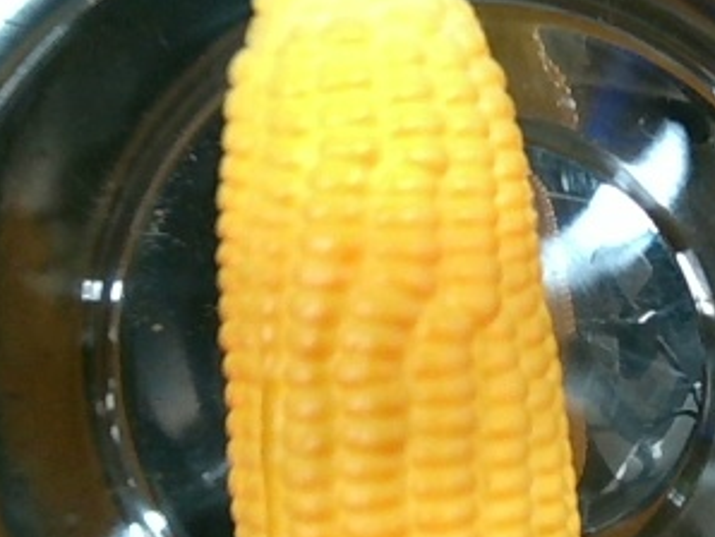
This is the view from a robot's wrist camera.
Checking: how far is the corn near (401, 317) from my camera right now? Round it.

13 centimeters

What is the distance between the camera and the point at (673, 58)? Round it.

20 centimeters

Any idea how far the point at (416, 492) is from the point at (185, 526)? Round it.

13 centimeters

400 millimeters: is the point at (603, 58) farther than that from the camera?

no

